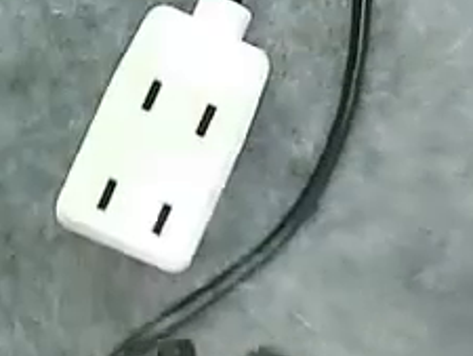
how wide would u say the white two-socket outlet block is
approximately 30 millimeters
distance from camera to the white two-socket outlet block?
approximately 194 millimeters
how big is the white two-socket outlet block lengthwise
approximately 57 millimeters
